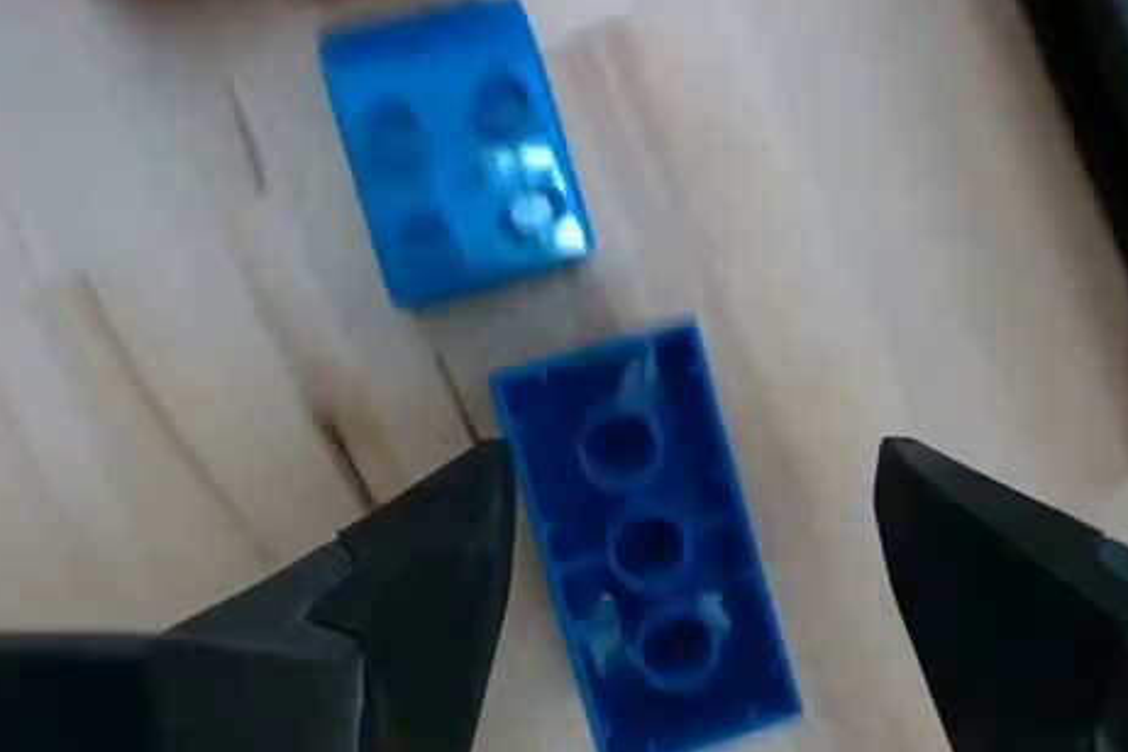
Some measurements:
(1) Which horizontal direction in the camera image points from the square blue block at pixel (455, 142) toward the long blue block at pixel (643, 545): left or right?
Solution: Right
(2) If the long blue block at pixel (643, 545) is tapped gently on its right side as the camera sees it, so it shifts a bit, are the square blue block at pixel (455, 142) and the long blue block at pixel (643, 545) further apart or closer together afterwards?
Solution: Closer together
